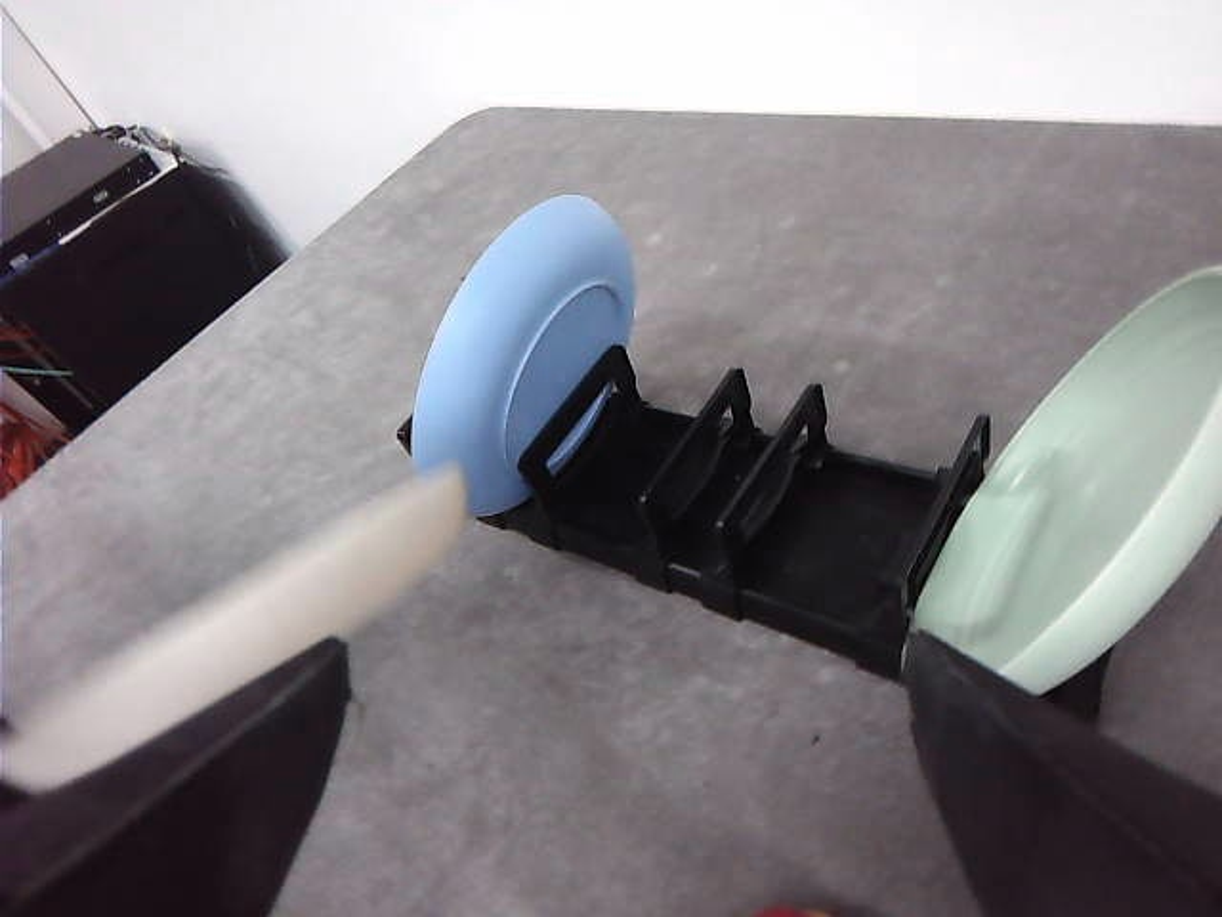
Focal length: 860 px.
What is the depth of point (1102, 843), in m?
0.081
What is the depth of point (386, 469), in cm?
64.6
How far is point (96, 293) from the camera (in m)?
1.552
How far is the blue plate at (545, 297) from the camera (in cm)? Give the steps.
Actual span ≈ 16.1 cm
Edges: (449, 461), (607, 214)
Apparent span = √((607 − 449)² + (461 − 214)²) = 293 px
Distance = focal length × actual span ÷ apparent span = 860 × 16.1 ÷ 293 = 47.3 cm
